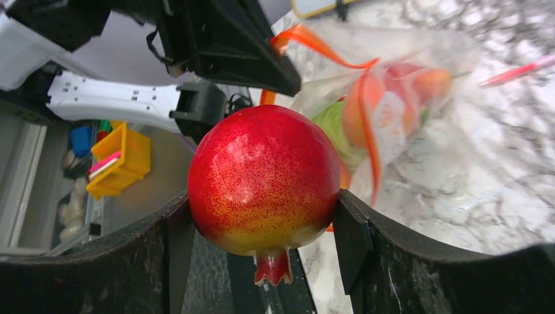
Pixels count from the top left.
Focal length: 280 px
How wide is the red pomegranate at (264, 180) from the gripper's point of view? I'd put it at 2.5 in.
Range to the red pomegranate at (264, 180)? I'd say 4.2 in.
